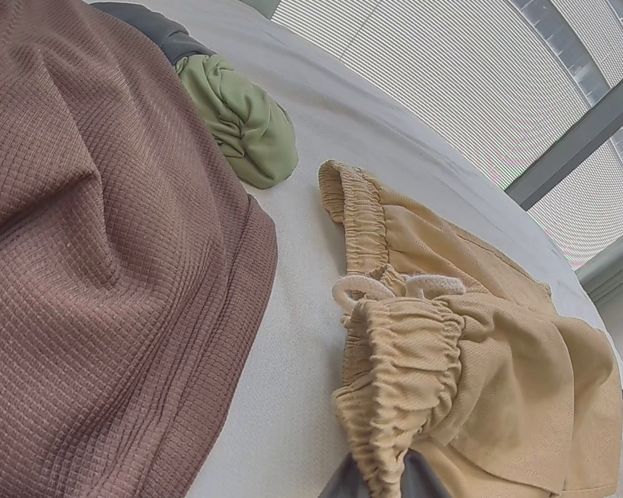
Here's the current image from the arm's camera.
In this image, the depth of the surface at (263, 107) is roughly 218 millimeters.
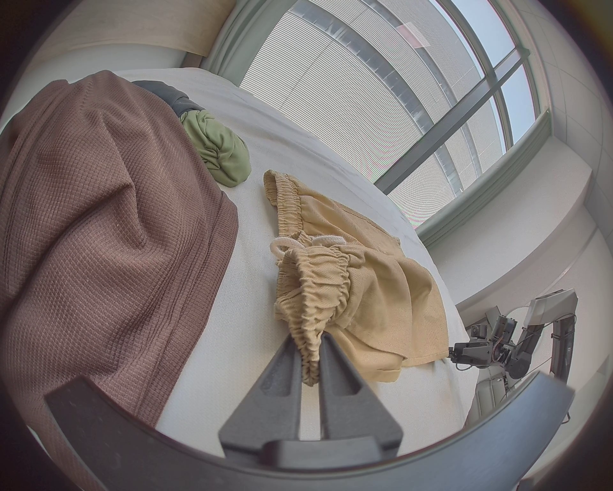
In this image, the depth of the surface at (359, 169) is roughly 1309 millimeters.
